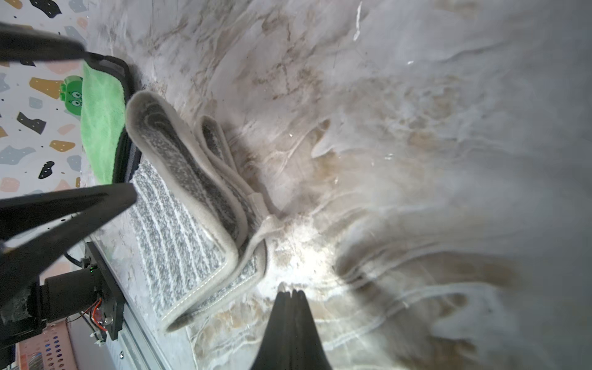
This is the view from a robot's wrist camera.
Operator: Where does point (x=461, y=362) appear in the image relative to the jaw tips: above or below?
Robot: below
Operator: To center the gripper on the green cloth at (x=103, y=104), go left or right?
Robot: left
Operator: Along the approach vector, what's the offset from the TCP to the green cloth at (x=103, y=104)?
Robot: about 0.243 metres
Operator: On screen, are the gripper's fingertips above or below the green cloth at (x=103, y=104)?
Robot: below
